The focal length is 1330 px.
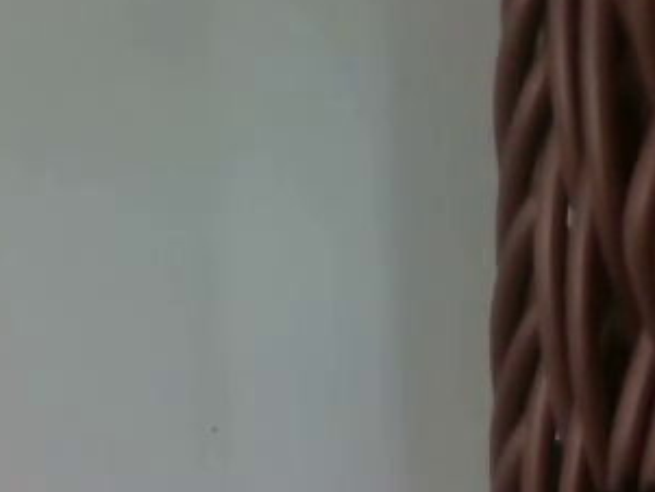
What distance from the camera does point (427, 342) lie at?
8.98 inches

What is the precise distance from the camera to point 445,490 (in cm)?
23.6

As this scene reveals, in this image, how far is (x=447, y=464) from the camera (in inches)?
9.26

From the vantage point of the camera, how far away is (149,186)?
20.0 centimetres

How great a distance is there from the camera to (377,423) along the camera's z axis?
227 mm

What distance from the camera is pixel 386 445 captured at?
0.229 meters

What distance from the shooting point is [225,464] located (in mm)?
217

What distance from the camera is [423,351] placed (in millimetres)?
228
